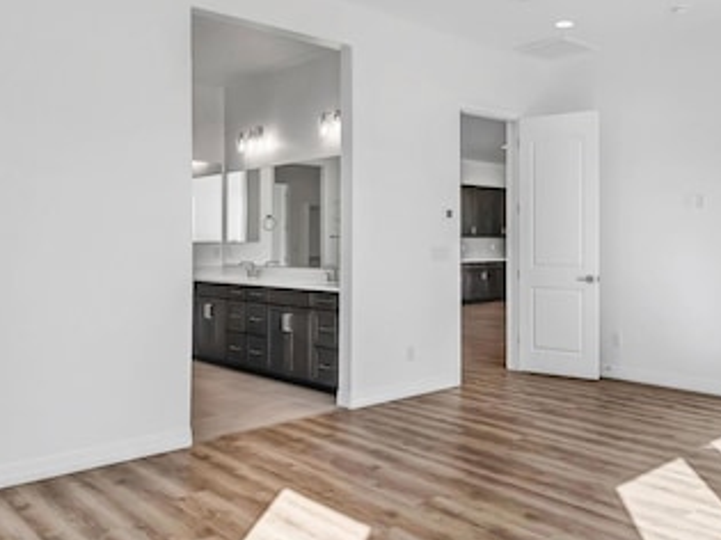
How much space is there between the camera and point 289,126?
717cm

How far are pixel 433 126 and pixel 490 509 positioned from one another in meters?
3.35

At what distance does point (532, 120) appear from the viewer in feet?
20.4

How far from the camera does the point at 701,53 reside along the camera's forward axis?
5.17 m

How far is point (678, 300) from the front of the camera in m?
5.38

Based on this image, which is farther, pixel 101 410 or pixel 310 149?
pixel 310 149

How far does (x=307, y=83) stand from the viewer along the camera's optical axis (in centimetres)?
695

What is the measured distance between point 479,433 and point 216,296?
3.59 metres

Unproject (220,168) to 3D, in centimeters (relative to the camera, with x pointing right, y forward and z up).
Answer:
(-150, 823, 116)

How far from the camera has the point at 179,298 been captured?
4451 millimetres

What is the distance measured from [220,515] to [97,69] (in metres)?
2.46

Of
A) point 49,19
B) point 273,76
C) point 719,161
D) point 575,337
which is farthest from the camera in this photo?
point 273,76

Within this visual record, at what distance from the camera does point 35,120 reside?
3.94m

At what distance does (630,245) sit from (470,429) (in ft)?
7.78

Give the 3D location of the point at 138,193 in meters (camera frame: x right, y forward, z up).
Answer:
(-1.22, 4.26, 0.44)

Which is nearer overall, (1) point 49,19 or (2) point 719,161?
(1) point 49,19

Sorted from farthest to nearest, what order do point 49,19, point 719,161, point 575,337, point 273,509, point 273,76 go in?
point 273,76, point 575,337, point 719,161, point 49,19, point 273,509

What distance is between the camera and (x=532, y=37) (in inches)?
224

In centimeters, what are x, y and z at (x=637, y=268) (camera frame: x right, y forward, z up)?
(240, 569, 1)

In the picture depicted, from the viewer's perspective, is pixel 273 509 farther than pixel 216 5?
No

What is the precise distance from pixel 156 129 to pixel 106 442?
1780mm

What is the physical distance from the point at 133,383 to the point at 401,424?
165 centimetres

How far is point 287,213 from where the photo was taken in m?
7.16
